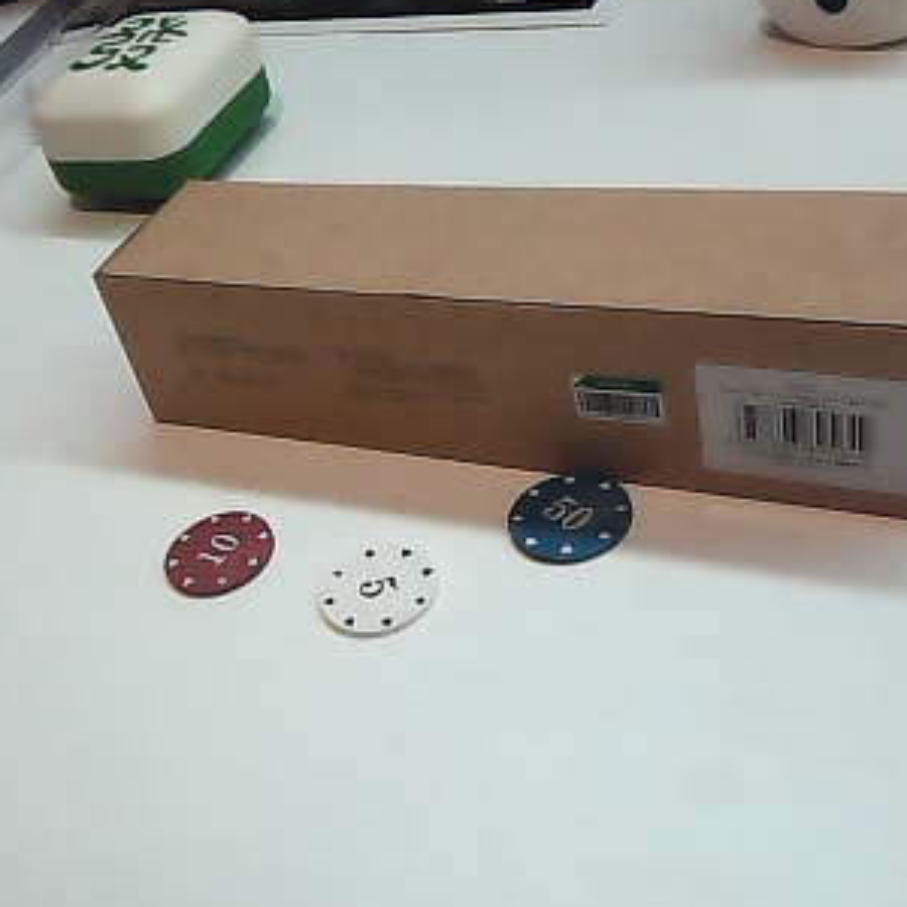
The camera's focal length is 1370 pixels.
- Check whether the width of the red chip at (219,554) is under 0.8 inches.
- No.
- How broad is the white chip at (373,585)?
- 1.5 inches.
- Which has the larger distance to the camera, the rectangular box at (554,337) or the green-and-white case at (149,98)?
- The green-and-white case.
- For my lab report, what is the width of the blue chip at (566,515)?
- 1.5 inches.
